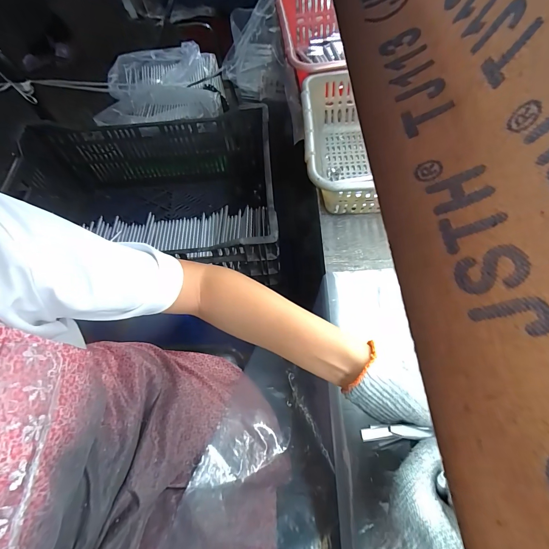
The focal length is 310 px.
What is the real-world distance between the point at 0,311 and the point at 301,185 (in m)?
1.308

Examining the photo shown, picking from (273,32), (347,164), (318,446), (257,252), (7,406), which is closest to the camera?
(7,406)

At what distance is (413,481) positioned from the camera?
21.0cm

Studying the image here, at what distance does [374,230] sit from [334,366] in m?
0.260

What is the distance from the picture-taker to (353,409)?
14.07 inches

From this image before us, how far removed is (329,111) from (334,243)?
0.275 m

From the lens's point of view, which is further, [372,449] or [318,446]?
[318,446]

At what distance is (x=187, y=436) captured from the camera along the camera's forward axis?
438 mm

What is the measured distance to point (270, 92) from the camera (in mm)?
1045

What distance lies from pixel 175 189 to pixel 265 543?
0.859 m

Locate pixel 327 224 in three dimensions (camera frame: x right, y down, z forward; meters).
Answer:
(0.083, -0.079, 0.486)

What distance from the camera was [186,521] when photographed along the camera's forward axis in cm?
38.4

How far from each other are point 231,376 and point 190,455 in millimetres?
184

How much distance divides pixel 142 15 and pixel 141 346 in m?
1.493

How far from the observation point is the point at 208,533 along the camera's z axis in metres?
0.374

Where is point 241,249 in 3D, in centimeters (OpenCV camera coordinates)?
(-6.5, -5.0, 60.6)

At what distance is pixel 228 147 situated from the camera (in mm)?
846

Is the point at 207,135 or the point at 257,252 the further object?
the point at 207,135

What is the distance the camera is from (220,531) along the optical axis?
37.4 cm

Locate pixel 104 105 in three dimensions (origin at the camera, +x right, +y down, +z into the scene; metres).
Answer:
(-0.575, -0.572, 1.039)

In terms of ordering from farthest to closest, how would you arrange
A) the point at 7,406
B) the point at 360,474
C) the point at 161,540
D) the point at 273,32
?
the point at 273,32 → the point at 161,540 → the point at 360,474 → the point at 7,406

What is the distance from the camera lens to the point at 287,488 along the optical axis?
0.412m
